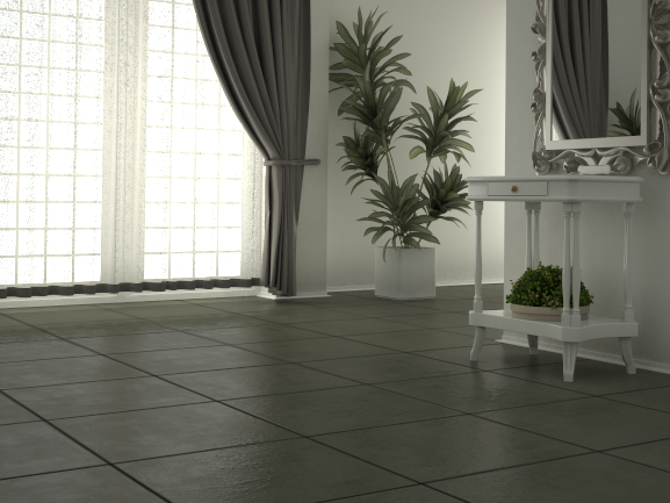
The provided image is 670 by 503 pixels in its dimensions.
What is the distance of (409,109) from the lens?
315 inches

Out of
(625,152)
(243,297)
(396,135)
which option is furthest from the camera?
(396,135)

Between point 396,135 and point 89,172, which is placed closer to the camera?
point 89,172

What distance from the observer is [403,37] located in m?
7.95

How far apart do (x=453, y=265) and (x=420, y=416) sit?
5.01 meters

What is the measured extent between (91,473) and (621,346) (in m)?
2.32

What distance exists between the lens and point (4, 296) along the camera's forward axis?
611 cm

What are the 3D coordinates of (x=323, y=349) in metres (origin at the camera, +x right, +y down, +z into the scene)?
(-0.05, 0.45, 4.83)

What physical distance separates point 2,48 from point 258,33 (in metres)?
1.64

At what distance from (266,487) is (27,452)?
760 millimetres

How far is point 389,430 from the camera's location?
10.4 feet

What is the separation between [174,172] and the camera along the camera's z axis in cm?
668

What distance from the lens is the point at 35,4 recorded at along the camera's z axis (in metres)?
6.12

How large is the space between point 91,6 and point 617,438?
4.53 metres

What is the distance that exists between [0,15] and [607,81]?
3611 mm

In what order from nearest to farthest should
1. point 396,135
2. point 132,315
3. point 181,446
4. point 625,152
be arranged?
1. point 181,446
2. point 625,152
3. point 132,315
4. point 396,135

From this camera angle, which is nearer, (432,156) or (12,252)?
(12,252)

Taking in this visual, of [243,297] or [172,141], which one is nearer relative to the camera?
[172,141]

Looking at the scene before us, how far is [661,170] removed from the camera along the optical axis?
4.14 metres

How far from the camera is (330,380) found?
4.01 meters

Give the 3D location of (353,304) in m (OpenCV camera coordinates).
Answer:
(0.13, 0.35, 6.78)

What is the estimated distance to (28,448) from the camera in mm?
2945

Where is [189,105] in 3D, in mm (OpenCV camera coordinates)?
(-945, -958, 6702)
